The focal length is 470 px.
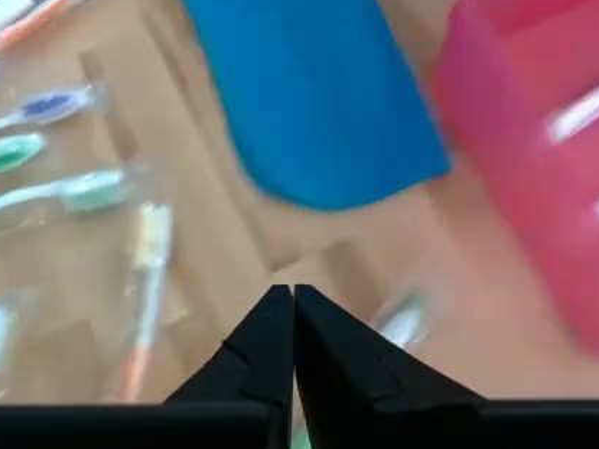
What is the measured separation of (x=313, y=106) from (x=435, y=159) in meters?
0.067

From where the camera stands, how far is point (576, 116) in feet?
0.832

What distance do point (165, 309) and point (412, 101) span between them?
0.164 m

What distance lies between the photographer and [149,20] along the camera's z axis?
0.254m

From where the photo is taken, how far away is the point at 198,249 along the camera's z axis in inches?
8.89

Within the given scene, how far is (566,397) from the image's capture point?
0.749 feet

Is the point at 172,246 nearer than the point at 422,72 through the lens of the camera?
Yes

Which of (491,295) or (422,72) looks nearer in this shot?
(491,295)

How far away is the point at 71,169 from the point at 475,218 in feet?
0.668

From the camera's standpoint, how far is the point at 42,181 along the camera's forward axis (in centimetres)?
22.4

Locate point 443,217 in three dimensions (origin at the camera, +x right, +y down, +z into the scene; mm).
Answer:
(71, -3, 241)

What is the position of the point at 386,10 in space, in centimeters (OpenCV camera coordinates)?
(4.7, -11.9, 26.8)

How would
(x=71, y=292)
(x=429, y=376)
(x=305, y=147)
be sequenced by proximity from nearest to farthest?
(x=429, y=376) → (x=71, y=292) → (x=305, y=147)

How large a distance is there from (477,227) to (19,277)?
224 millimetres

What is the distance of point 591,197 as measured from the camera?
243 mm

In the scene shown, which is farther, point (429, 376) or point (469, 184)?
point (469, 184)

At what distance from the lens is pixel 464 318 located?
0.229m

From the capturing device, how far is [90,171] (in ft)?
0.751

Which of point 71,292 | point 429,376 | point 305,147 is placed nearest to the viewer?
point 429,376

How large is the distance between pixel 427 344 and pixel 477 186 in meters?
0.083

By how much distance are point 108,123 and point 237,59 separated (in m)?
0.076

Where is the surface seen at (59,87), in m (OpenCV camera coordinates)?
(-0.127, -0.073, 0.240)

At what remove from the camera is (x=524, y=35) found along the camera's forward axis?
26.7 centimetres
